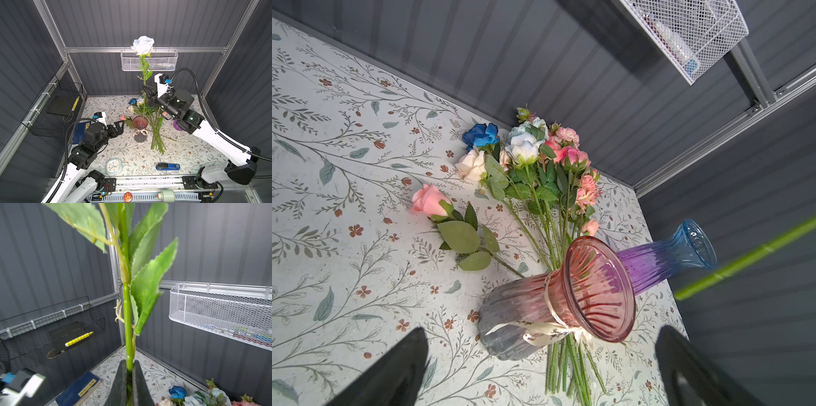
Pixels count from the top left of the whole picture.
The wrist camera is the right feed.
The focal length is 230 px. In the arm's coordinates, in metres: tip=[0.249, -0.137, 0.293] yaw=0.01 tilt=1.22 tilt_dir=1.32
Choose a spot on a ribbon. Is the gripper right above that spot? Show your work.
Ribbon: pixel (547, 327)
Spot straight below the gripper: (403, 384)
Gap right in the picture ≈ 0.099 m
Gap up in the picture ≈ 0.040 m
Picture right, in the arm's axes = (cos(yaw), sin(yaw)) = (cos(0.01), sin(0.01)) = (1.000, 0.010)
Picture up, in the arm's axes = (-sin(yaw), cos(yaw)) = (-0.010, 1.000)
Move = gap right × picture right + gap up × picture up = 0.099 × (1.000, 0.010) + 0.040 × (-0.010, 1.000) = (0.099, 0.041) m
Goal = tip + move = (0.249, -0.137) + (0.099, 0.041) = (0.348, -0.096) m
Length of the move = √(0.099² + 0.041²) = 0.107 m
Lined up (within 0.02 m)? 0.107 ≥ 0.02, so no
